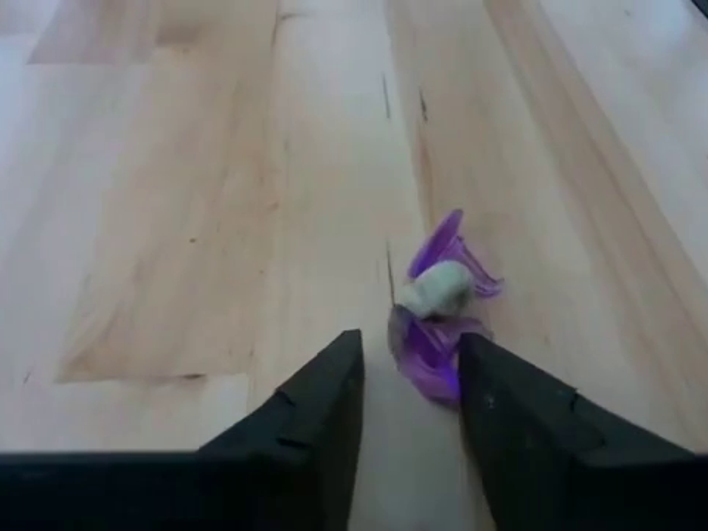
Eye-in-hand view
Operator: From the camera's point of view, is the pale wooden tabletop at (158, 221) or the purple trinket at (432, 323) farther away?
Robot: pale wooden tabletop
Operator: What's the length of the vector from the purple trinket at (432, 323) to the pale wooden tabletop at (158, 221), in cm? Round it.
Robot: 8
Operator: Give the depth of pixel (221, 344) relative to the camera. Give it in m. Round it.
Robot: 0.11
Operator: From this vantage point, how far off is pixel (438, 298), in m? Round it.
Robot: 0.11
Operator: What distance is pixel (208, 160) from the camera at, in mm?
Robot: 148
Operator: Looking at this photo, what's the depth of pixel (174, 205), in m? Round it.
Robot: 0.14
